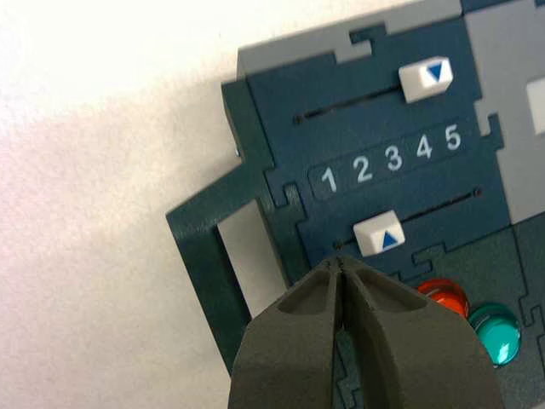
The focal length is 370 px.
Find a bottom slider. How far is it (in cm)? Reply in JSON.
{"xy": [380, 233], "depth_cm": 15.2}
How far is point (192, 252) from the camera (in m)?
0.15
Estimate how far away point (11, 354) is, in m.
0.22
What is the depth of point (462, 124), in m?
0.17
